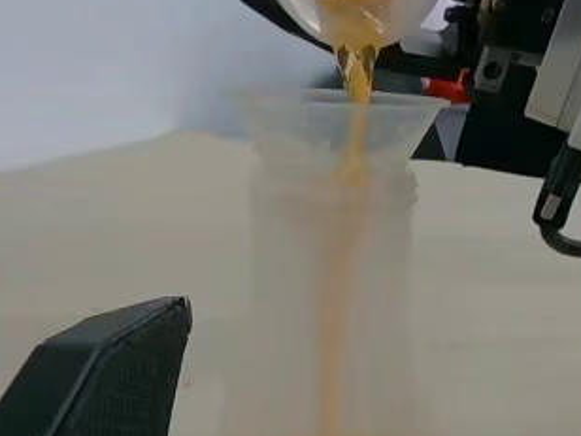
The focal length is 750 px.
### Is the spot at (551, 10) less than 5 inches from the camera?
no

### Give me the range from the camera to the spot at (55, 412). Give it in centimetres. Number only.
6.8

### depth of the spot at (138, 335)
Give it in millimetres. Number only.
85

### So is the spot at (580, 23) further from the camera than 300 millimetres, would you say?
no

